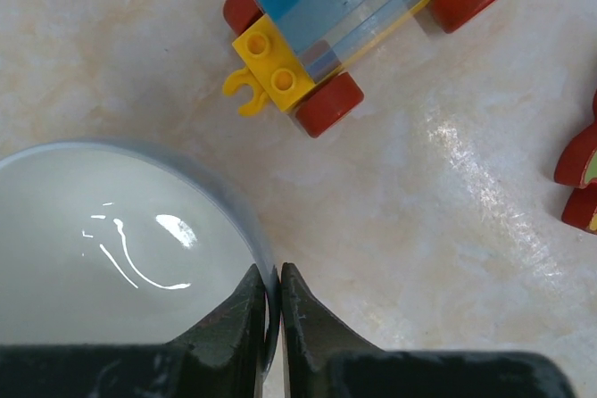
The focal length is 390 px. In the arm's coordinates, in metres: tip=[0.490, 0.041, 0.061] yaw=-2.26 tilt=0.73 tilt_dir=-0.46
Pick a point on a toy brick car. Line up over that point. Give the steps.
Toy brick car: at (326, 39)
Going straight down, the gripper lands at: (291, 247)
Gap right in the picture ≈ 0.018 m
Gap up in the picture ≈ 0.082 m
Picture right, in the arm's axes = (cos(yaw), sin(yaw)) = (cos(-2.26), sin(-2.26)) = (-0.636, -0.772)
Picture up, in the arm's axes = (-sin(yaw), cos(yaw)) = (0.772, -0.636)
Move = gap right × picture right + gap up × picture up = 0.018 × (-0.636, -0.772) + 0.082 × (0.772, -0.636) = (0.052, -0.066) m
Goal = tip + move = (0.490, 0.041) + (0.052, -0.066) = (0.542, -0.025) m
Distance to move = √(0.052² + (-0.066)²) = 0.084 m
Lined up before moving (within 0.02 m)? 0.084 ≥ 0.02, so no
